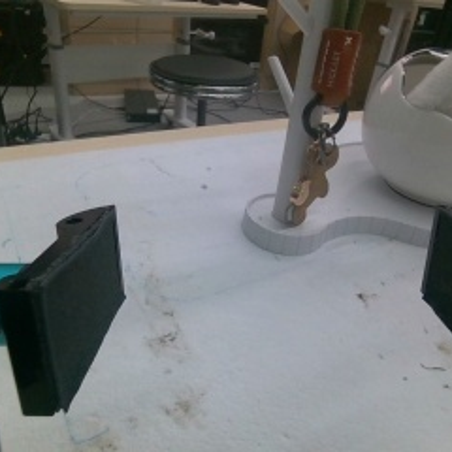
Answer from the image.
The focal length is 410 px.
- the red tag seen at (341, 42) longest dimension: 4.0 centimeters
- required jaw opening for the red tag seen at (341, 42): 2.0 centimeters
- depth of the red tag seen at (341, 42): 21.3 centimeters
